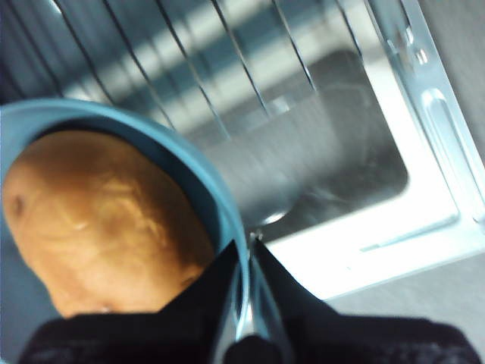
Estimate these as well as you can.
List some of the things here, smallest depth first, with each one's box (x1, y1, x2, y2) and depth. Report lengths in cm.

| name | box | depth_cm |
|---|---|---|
| brown bread roll | [2, 130, 214, 317] | 11.6 |
| metal wire rack | [1, 0, 318, 140] | 25.5 |

